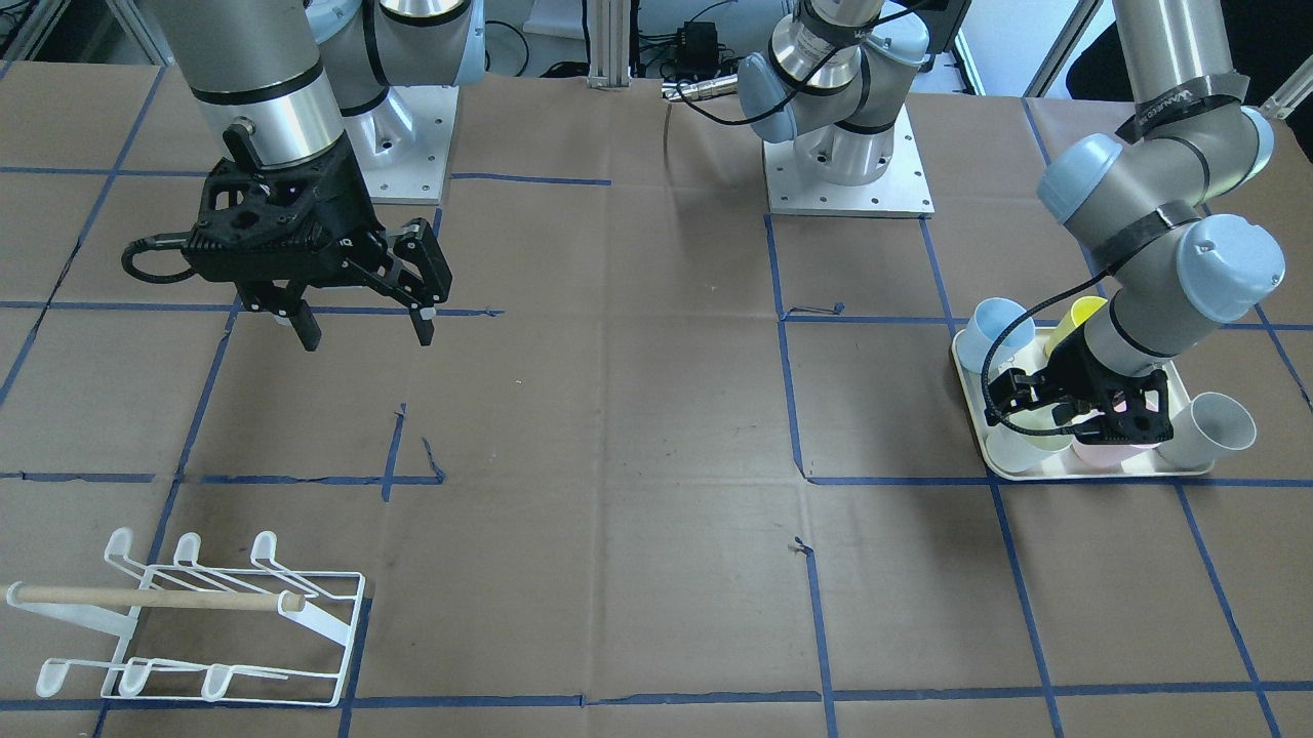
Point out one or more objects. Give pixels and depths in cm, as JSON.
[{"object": "aluminium frame post", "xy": [609, 19], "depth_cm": 108.8}, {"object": "white wire cup rack", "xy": [260, 631], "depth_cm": 74.7}]
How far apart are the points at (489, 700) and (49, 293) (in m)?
0.800
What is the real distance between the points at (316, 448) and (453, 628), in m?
0.283
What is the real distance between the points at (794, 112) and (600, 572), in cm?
61.1
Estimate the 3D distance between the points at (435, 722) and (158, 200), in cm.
84.5
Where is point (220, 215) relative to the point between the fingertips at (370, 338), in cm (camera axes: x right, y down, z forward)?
-1.8, -6.2, -17.0
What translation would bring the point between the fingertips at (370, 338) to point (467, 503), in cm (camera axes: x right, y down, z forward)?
1.1, 18.0, 25.2
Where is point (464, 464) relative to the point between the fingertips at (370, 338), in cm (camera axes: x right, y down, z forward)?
0.0, 13.8, 27.8
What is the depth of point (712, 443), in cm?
88.6
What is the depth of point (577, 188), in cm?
108.6
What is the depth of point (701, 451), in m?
0.876
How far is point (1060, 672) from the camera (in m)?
0.769
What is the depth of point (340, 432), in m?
0.866
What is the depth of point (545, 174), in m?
1.096
